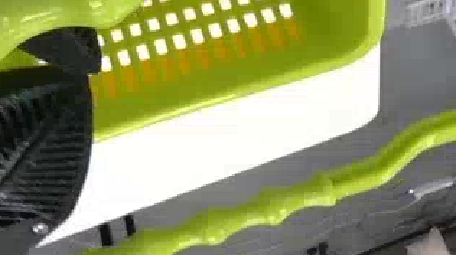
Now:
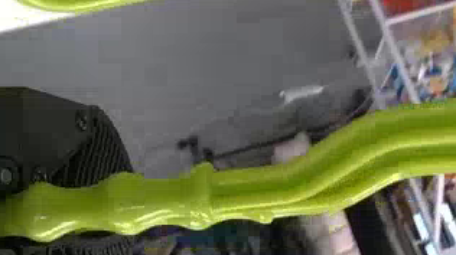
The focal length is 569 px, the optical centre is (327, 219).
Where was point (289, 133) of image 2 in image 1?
[417, 228]
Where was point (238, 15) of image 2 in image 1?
hidden
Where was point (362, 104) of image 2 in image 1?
out of view
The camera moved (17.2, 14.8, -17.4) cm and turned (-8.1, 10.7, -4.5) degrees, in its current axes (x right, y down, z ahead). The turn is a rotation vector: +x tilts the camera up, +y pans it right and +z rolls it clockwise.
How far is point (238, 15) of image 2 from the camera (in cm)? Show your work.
Same point in image 1: hidden, so can't triangulate
Estimated depth ≈ 244.9 cm
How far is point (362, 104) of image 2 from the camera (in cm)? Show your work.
Same point in image 1: out of view, so can't triangulate
Estimated depth ≈ 387.5 cm
